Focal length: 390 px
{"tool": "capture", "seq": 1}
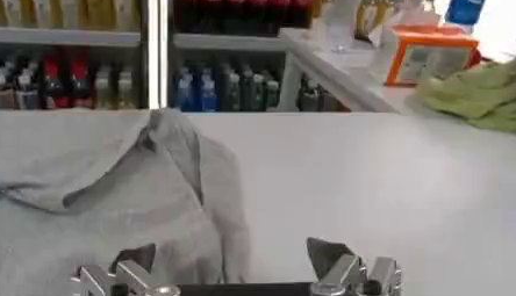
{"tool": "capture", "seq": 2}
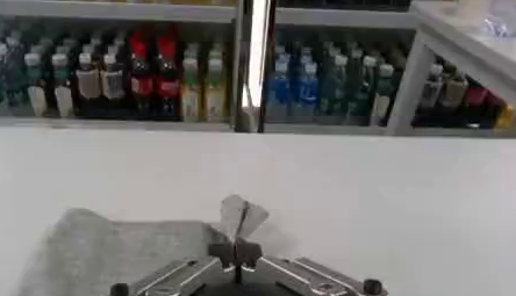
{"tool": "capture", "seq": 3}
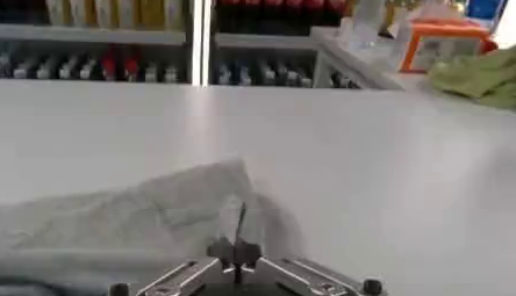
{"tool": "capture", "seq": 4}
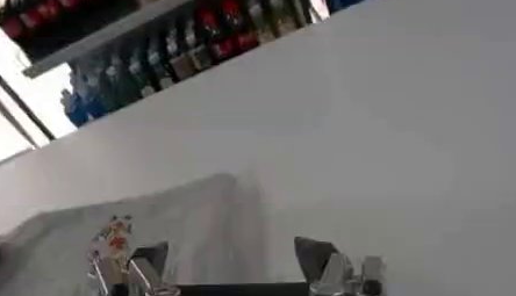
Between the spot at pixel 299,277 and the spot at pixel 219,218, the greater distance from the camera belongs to the spot at pixel 219,218.
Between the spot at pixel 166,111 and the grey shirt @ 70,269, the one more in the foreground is the grey shirt @ 70,269.
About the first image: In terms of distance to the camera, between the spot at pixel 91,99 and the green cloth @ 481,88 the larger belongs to the spot at pixel 91,99.
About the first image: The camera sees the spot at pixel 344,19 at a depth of 0.864 m.
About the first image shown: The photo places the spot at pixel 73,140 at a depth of 0.377 m.
